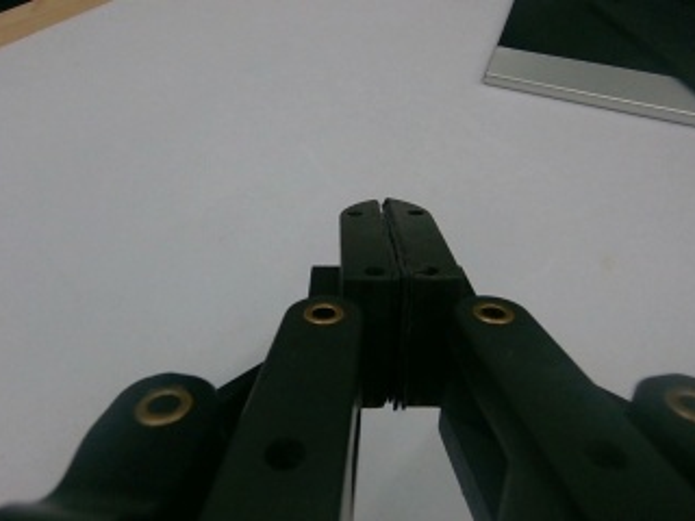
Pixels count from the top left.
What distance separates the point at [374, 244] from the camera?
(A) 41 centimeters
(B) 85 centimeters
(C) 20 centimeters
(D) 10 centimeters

(D)

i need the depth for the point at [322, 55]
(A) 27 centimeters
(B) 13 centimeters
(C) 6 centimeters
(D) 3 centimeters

(A)

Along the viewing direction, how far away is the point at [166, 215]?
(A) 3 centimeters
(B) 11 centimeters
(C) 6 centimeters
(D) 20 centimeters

(D)

